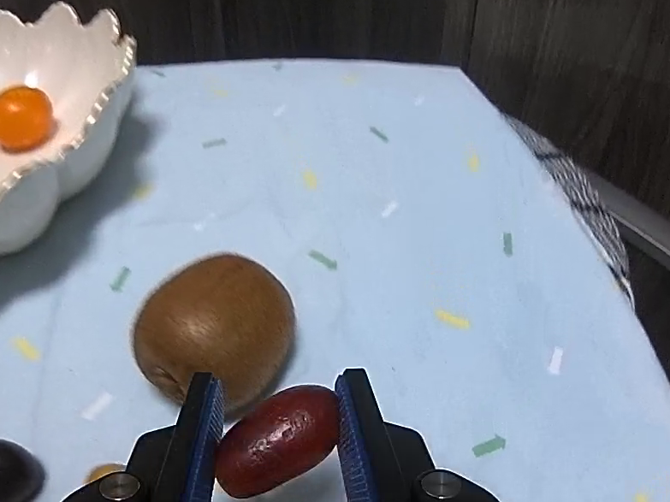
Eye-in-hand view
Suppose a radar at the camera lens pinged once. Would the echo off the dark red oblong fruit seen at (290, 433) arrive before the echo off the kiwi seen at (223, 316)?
Yes
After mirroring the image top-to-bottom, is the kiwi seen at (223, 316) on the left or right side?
Left
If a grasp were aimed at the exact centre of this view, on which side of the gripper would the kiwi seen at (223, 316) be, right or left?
Left
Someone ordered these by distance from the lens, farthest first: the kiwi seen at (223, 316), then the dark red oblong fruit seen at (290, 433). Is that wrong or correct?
Correct
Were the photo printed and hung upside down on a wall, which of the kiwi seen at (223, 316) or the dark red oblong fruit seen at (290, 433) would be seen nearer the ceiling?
The dark red oblong fruit
